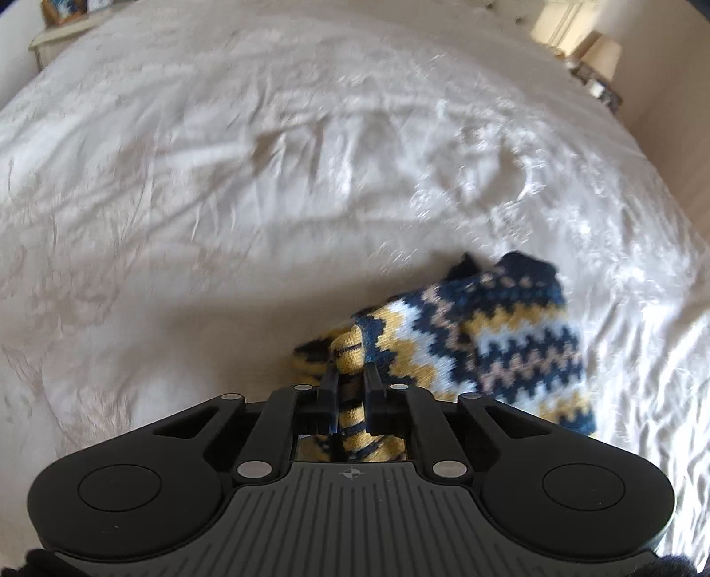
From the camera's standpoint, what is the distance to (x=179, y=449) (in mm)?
63

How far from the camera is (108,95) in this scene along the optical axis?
27.1cm

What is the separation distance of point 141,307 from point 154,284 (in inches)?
0.73

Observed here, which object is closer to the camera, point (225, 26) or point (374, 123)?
point (374, 123)

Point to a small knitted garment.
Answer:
(488,337)

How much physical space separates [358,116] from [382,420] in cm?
35.0

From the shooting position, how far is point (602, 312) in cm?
30.3

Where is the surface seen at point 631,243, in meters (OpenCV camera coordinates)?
(0.480, -0.095, 0.417)

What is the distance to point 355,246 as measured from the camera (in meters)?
0.249

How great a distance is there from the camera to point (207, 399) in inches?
6.73

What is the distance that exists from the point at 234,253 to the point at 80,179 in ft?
0.604

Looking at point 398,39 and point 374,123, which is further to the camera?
point 398,39

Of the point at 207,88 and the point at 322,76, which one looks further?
the point at 322,76

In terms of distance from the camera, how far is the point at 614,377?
263 mm

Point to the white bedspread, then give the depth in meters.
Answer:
(266, 177), 0.261 meters

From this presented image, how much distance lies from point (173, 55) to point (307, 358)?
0.497m

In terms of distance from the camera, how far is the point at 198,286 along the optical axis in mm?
201

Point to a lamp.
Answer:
(603, 58)

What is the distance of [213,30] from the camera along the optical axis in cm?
41.0

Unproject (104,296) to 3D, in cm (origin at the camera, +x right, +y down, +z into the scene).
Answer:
(-16.8, -0.1, 17.8)
